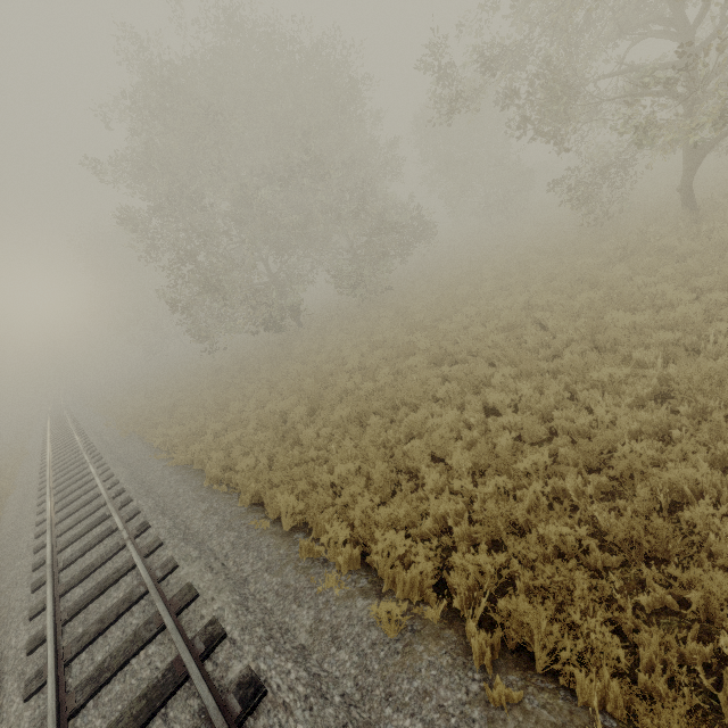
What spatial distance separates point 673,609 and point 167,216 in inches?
875

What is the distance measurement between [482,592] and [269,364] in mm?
17300

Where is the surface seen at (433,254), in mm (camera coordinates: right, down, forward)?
(6174, -9688, 32125)

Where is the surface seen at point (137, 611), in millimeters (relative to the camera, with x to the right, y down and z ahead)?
(-3923, 4277, 6293)

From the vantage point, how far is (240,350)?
96.4ft

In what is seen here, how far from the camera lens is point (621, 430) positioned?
592 cm

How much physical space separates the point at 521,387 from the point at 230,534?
22.6 feet

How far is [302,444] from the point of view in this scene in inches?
431

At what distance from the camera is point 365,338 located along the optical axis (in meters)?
17.0

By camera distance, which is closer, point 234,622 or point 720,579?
point 720,579

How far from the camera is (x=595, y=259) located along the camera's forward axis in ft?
43.6

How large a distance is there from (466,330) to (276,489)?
8239 mm

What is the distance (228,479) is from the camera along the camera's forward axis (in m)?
10.3

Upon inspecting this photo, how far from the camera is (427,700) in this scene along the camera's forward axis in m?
3.61

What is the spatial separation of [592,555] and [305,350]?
16388mm

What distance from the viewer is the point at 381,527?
6.20 metres

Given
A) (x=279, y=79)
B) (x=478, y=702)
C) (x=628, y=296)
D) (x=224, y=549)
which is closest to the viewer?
(x=478, y=702)

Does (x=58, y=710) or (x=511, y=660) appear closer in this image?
(x=511, y=660)

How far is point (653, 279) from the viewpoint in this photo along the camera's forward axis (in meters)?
10.1

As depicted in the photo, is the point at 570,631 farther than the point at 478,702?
Yes

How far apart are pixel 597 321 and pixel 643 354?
1.76 m

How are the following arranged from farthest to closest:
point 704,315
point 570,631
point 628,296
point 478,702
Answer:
1. point 628,296
2. point 704,315
3. point 570,631
4. point 478,702
